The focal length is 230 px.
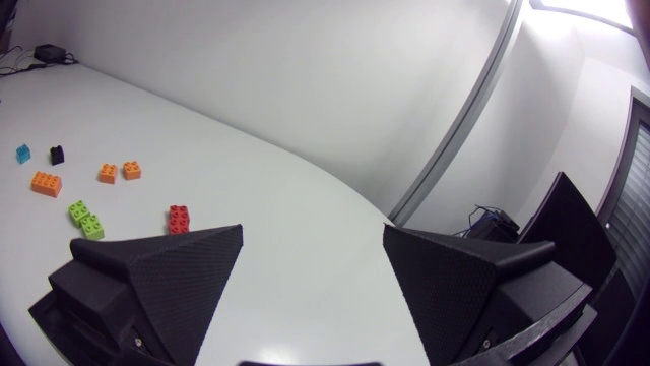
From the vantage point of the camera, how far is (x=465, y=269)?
5.2 centimetres

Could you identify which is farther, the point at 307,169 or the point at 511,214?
the point at 511,214

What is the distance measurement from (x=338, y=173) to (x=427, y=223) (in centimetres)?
60.2

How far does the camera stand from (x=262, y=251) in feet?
1.250

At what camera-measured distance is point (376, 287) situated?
43.3 cm

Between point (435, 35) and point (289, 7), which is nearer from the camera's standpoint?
point (289, 7)

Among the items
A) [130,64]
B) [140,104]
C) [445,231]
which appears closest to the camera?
[140,104]

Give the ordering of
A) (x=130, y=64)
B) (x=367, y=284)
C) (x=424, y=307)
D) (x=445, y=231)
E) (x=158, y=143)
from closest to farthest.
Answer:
(x=424, y=307) → (x=367, y=284) → (x=158, y=143) → (x=130, y=64) → (x=445, y=231)

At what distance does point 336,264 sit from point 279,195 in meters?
0.221

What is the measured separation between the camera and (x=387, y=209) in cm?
104.7

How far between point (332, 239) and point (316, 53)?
583 millimetres

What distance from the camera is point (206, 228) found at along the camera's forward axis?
35.7cm

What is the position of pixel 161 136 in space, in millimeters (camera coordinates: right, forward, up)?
(-399, 499, 90)

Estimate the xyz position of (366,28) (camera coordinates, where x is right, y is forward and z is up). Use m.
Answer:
(0.171, 0.672, 0.488)

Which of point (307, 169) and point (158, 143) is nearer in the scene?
point (158, 143)

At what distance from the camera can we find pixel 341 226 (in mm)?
584

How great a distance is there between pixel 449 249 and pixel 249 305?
0.302m

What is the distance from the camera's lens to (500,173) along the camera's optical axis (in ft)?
3.378

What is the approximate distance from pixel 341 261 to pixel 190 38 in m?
0.833

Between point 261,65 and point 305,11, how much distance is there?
0.237m

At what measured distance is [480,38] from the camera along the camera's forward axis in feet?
2.256

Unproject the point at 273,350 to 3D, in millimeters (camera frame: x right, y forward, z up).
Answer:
(-55, 230, -231)

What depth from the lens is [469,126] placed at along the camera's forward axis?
60.4 cm
